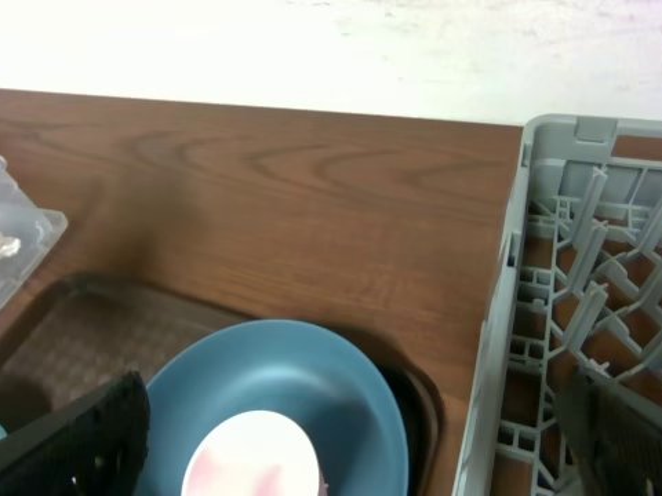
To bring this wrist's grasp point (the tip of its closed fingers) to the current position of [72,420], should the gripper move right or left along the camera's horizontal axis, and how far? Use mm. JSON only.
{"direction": "left", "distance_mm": 44}

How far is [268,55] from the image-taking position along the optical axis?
55.3cm

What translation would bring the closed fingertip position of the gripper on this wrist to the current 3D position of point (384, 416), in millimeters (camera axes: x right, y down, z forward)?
(33, 81, 210)

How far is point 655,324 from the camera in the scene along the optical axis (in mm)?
328

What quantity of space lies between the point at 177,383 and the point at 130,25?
0.496 m

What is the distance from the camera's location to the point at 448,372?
0.346 meters

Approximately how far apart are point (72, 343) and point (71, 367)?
0.083 feet

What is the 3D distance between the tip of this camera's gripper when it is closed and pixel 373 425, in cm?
24.2

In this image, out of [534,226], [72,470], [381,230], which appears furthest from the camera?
[381,230]

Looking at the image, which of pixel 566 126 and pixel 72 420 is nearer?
pixel 72 420

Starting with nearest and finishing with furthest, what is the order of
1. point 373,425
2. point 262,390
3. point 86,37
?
point 373,425 → point 262,390 → point 86,37

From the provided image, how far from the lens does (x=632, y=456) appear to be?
0.071 m

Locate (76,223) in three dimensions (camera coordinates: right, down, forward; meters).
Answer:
(-0.302, -0.029, 0.541)

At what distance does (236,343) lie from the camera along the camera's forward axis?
347mm

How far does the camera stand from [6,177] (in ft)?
1.511

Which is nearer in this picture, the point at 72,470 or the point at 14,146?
the point at 72,470

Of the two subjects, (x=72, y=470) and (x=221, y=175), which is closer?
(x=72, y=470)

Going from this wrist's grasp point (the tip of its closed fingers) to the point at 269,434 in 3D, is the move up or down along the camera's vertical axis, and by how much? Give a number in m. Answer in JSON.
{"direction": "down", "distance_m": 0.072}

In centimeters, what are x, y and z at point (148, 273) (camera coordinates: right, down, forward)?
(-18.9, 2.6, 47.0)

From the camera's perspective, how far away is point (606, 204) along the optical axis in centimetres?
39.3

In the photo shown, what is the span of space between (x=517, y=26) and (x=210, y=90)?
0.410 meters

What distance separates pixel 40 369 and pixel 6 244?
0.151 metres

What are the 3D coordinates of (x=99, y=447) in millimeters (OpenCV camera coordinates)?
(-40, 35, 79)

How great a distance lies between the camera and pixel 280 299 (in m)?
0.419

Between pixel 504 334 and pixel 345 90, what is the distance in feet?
1.293

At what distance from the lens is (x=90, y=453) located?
0.076 metres

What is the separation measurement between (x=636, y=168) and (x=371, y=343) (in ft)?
0.876
